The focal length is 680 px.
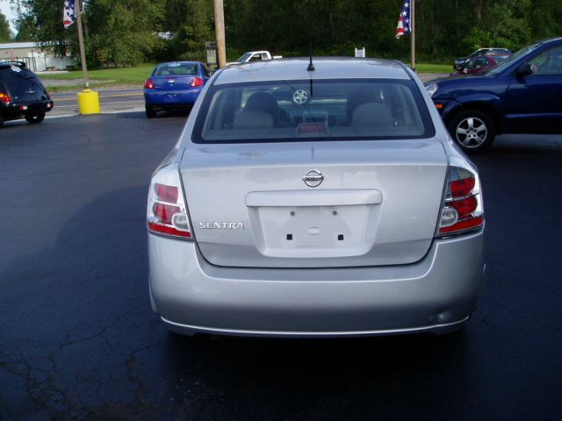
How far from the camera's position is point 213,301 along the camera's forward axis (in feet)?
10.7

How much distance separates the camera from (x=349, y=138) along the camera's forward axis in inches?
147

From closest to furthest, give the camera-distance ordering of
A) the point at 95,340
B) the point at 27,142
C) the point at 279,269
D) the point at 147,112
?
1. the point at 279,269
2. the point at 95,340
3. the point at 27,142
4. the point at 147,112

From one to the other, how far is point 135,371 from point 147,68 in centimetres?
6097

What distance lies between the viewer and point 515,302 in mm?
4617

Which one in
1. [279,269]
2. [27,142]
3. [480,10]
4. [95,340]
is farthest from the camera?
[480,10]

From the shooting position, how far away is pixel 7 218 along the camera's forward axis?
7594 mm

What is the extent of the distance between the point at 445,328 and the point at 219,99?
2.00 meters

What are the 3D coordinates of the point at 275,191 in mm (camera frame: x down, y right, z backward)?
(-89, -27, -3236)

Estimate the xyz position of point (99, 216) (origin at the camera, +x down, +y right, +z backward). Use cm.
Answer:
(6, -199, -752)

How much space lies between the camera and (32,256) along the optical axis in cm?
607

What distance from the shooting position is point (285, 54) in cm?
7781

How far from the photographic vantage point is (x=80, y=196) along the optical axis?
8.61 meters

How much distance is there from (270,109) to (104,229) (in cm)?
334

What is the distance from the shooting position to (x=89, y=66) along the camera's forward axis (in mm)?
74312

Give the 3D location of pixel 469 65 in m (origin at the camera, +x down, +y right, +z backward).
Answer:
(-6.96, 9.02, -32.72)

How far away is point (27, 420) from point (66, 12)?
26.5m

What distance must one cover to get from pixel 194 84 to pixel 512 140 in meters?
9.49

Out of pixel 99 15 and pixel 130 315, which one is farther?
pixel 99 15

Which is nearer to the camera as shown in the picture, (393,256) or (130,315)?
(393,256)

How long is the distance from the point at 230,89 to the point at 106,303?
174 cm

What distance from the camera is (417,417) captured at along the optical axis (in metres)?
3.19
